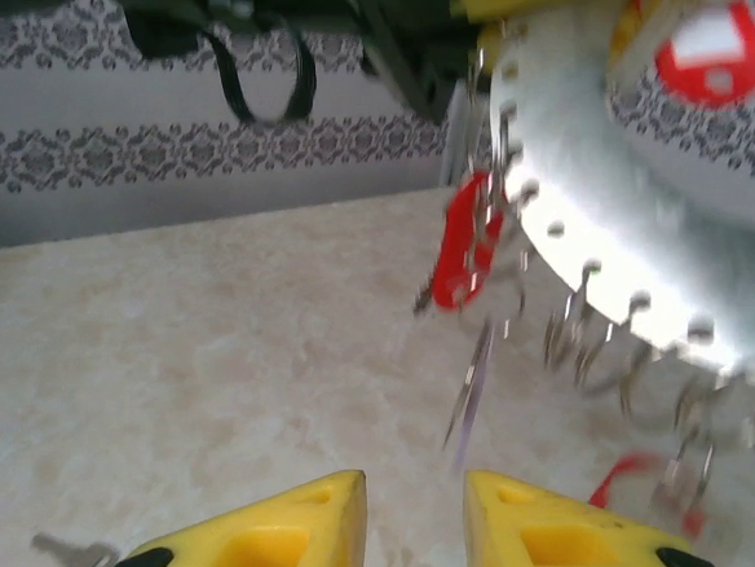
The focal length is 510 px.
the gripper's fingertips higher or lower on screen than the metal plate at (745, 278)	lower
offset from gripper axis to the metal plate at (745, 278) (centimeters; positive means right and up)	[5.7, 3.8]
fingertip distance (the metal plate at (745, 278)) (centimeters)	7.0
